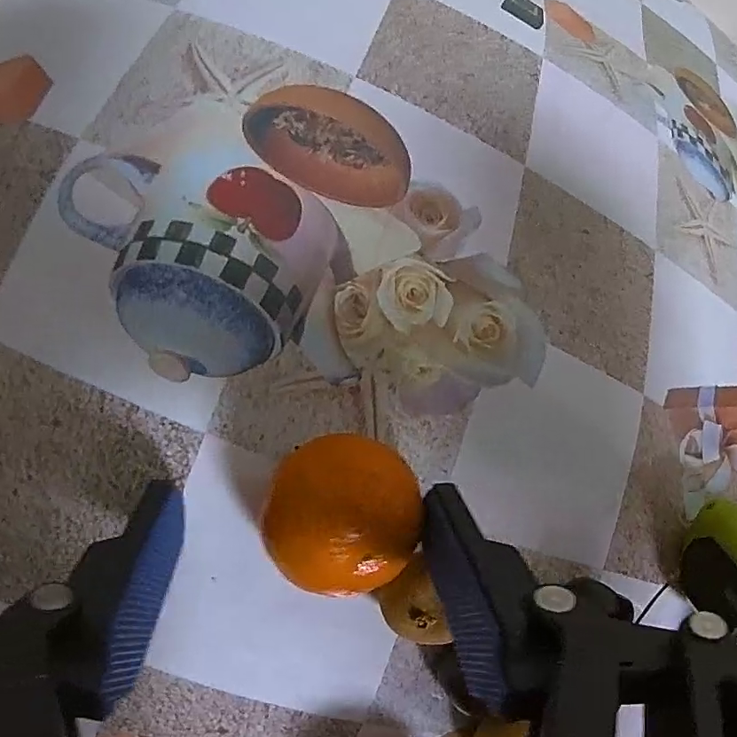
Query: Guess how far the orange @ <343, 514> is from the lens. Answer in metres. Reply in plain English.
Result: The distance between the lens and the orange @ <343, 514> is 0.106 meters.
Query: What's the minimum gripper opening that fits around the orange @ <343, 514>, in metres? Reply in plain English.
Result: The width of the orange @ <343, 514> is 0.034 meters.
